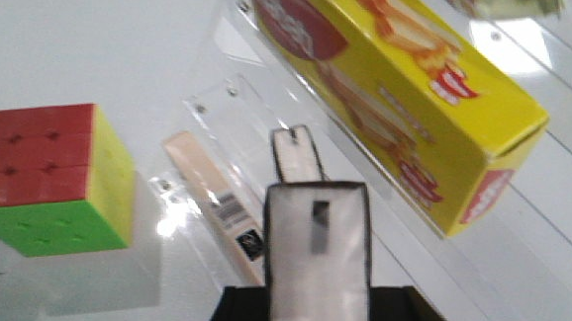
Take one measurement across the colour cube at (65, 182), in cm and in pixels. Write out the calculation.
Actual span ≈ 12.5 cm
Opposite edges: (65, 106), (65, 253)
Span in pixels = 253 − 106 = 147 px
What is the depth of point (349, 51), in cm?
24.9
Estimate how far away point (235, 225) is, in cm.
34.5
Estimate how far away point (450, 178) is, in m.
0.235
